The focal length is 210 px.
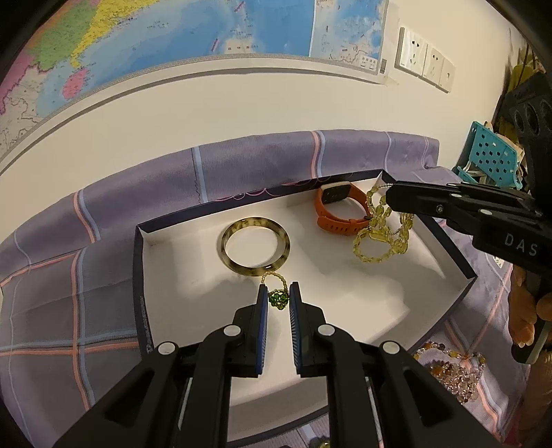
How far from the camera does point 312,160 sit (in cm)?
29.4

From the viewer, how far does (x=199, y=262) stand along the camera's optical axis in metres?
0.179

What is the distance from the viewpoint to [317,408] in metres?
0.111

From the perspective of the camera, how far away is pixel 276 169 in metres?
0.280

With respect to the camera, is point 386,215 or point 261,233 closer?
point 386,215

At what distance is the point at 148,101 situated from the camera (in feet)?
0.540

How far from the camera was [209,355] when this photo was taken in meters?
0.064

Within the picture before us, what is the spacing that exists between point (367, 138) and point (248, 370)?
0.370 metres

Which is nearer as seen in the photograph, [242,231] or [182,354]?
[182,354]

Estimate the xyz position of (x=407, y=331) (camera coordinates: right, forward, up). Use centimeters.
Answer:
(11.5, 14.7, -8.2)

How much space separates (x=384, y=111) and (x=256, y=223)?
0.324 meters

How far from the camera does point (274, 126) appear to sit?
25.8 cm

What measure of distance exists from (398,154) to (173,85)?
41.5 cm

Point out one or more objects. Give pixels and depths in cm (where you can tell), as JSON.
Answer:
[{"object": "green bead ring", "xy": [277, 299]}, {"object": "white tray", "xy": [448, 248], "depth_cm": 18.3}, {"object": "bangle", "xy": [255, 246]}]

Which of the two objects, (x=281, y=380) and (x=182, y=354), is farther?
(x=281, y=380)

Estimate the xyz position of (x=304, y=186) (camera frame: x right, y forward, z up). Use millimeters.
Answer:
(30, 220, 55)

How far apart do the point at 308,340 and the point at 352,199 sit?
20.9 cm

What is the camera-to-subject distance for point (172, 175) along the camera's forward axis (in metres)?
0.224
